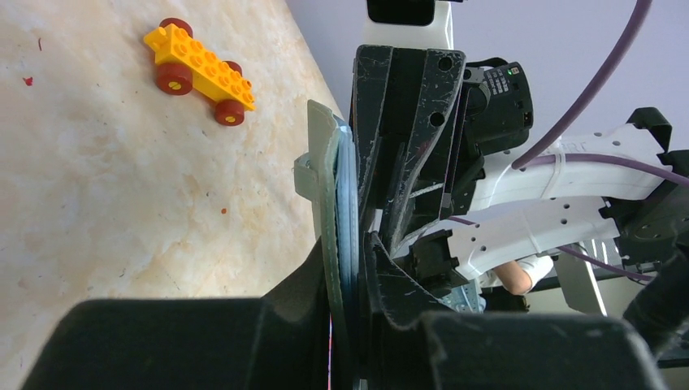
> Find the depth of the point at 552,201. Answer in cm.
43.9
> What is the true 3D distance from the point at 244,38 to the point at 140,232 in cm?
29.7
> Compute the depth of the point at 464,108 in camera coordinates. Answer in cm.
21.9
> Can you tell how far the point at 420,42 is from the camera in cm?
21.6
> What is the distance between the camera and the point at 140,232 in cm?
23.9
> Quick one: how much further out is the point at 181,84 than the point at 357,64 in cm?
8.3
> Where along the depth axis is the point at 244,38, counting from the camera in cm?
43.7
